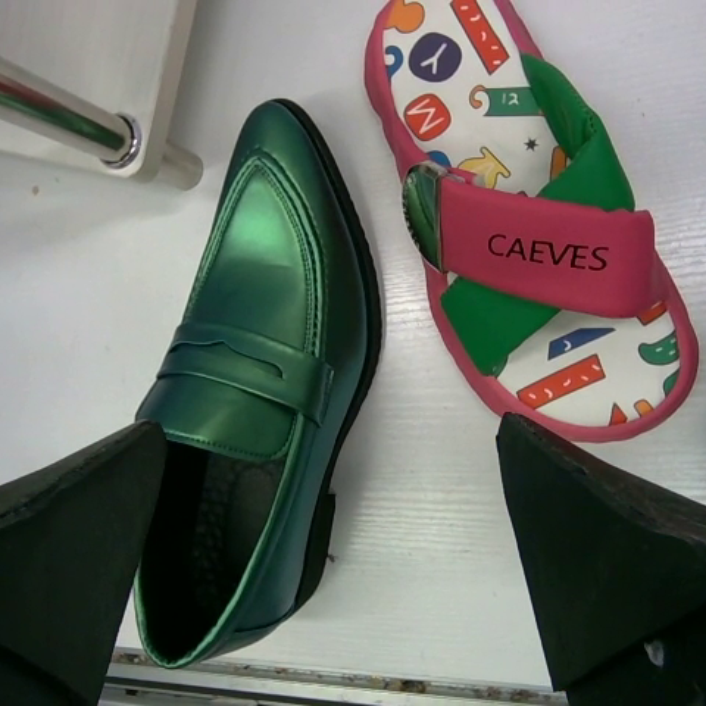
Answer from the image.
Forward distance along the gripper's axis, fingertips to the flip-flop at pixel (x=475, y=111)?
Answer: ~19.4 centimetres
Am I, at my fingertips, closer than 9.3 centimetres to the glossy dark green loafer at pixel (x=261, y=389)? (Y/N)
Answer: N
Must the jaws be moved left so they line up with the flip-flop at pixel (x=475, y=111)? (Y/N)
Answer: N
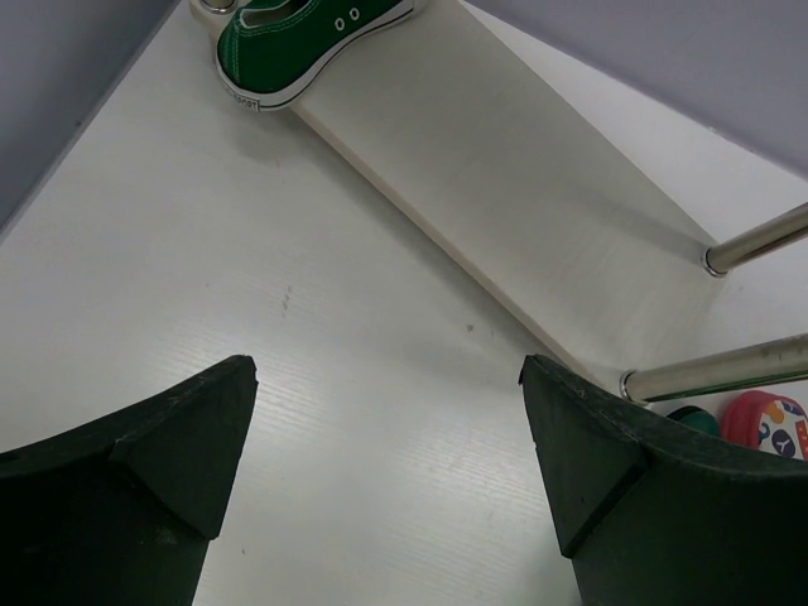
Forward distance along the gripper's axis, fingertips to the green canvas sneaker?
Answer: ~27.7 centimetres
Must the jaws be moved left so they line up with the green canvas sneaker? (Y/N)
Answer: Y
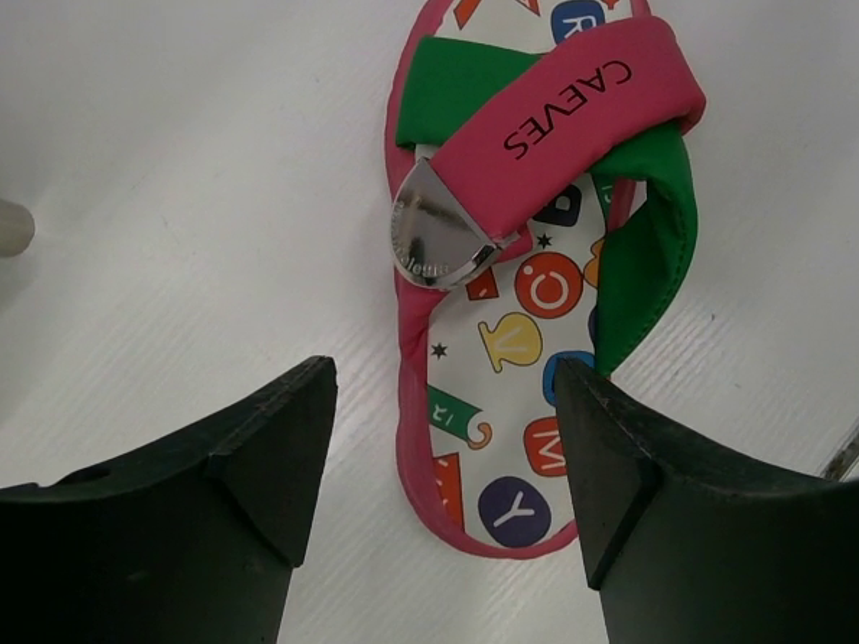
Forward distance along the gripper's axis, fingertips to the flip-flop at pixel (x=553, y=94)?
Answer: ~8.2 centimetres
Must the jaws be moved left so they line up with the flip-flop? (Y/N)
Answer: N
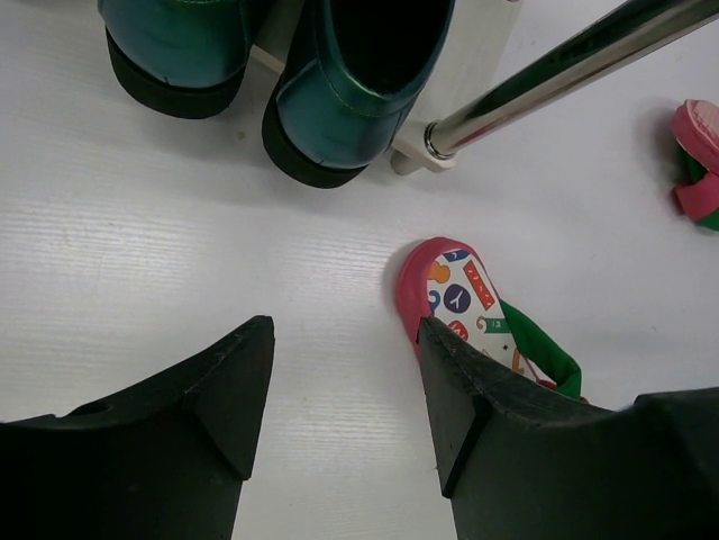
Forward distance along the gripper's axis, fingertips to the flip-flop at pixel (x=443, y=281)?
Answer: ~14.1 centimetres
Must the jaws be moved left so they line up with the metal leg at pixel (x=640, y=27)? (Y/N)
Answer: N
